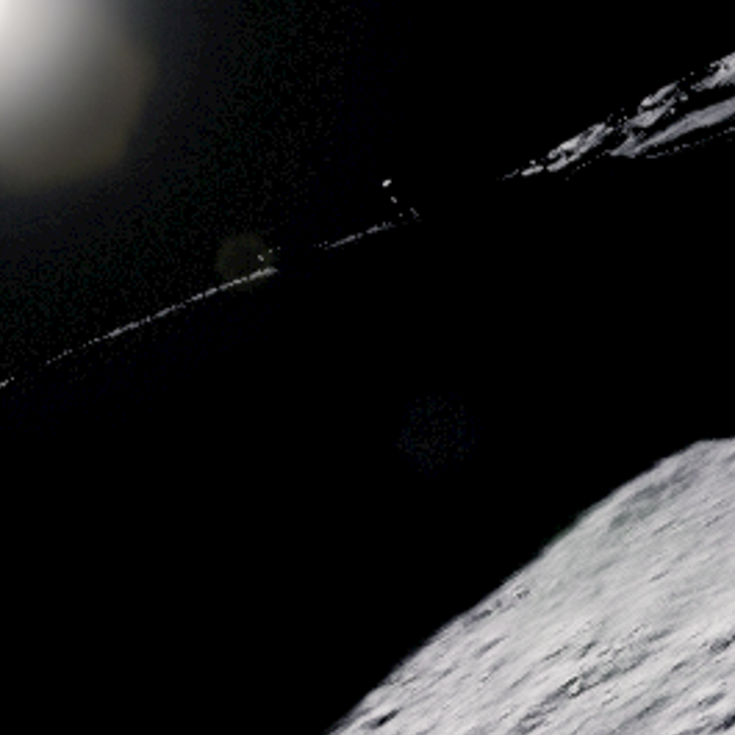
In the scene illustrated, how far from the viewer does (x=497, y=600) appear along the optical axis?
3031 cm

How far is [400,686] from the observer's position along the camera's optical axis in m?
28.4

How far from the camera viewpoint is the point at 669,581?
24583mm

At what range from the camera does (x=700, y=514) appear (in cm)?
2792

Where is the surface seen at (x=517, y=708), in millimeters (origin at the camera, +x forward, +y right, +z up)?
(22670, 3654, -8483)

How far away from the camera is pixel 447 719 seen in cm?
2453

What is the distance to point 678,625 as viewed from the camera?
2195 cm

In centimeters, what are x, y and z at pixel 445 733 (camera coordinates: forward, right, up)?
(2380, 196, -959)

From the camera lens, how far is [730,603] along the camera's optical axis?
2162cm

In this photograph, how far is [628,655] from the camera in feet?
71.7

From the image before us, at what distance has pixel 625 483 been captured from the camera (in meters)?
34.5

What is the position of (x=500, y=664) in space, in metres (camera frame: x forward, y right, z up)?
(25.78, 3.70, -8.41)
